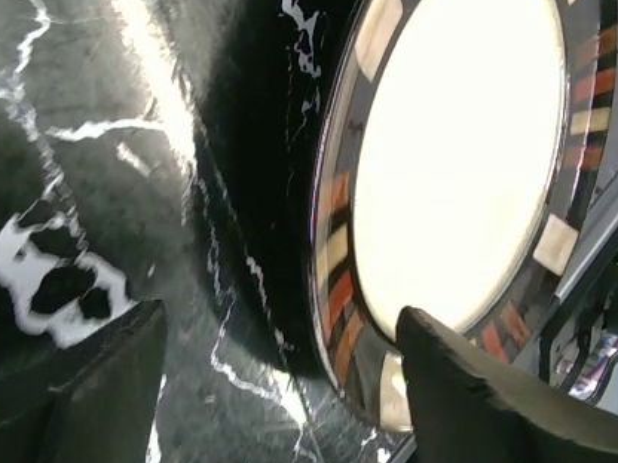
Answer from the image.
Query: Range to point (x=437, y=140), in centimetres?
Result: Roughly 22.3 cm.
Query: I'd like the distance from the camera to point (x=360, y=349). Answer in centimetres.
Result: Point (x=360, y=349) sits about 20.3 cm away.
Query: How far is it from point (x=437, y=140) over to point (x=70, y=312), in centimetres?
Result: About 14.7 cm apart.
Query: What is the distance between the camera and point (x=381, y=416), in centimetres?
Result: 21.3 cm, roughly.
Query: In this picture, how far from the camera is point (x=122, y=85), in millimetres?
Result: 135 mm.
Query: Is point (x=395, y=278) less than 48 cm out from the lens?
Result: yep
